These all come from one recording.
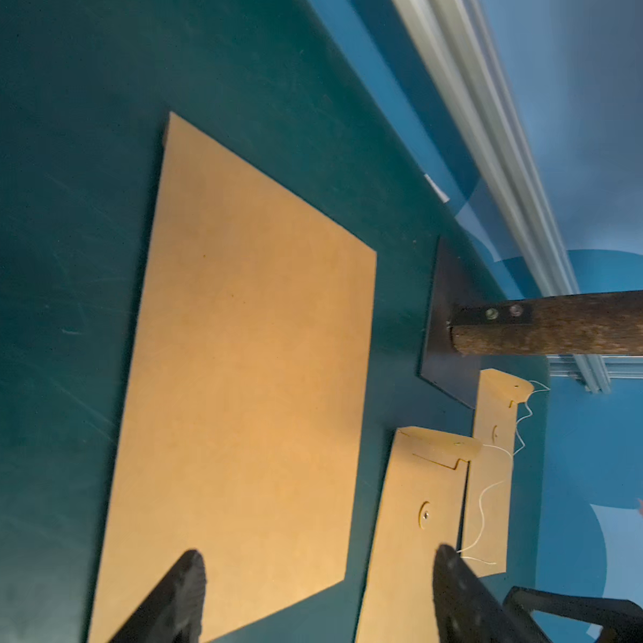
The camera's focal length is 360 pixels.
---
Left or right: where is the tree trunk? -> right
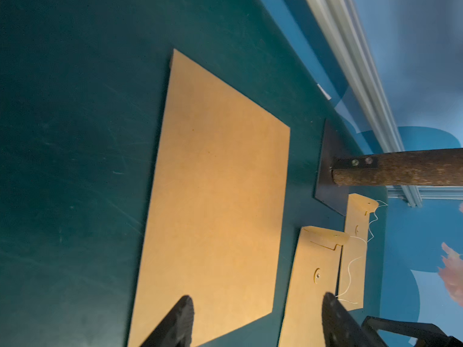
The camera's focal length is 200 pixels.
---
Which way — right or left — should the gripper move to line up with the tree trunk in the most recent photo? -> right
